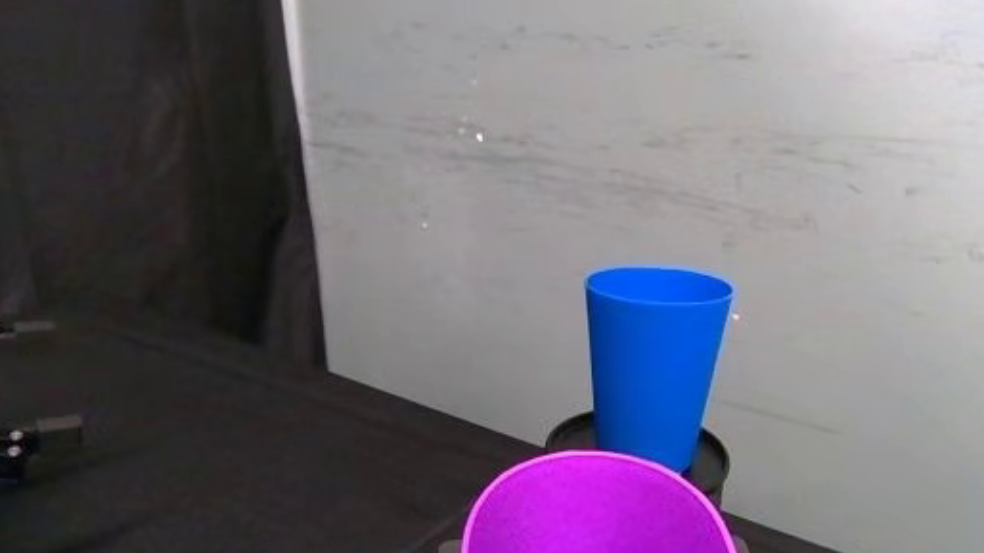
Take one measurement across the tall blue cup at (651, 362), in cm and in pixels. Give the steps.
Real span ≈ 5.2 cm
Endpoints: (590, 348), (711, 376)
Apparent span = √((711 − 590)² + (376 − 348)²) = 124 px
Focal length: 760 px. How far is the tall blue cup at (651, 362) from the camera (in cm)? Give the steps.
Distance from the camera = focal length × real span / apparent span = 760 × 5.2 / 124 = 31.9 cm
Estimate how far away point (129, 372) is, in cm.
64.8
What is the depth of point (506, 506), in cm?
16.0
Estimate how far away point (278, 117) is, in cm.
98.6
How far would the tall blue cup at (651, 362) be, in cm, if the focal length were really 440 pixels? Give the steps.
Distance from the camera = focal length × real span / apparent span = 440 × 5.2 / 124 = 18.5 cm
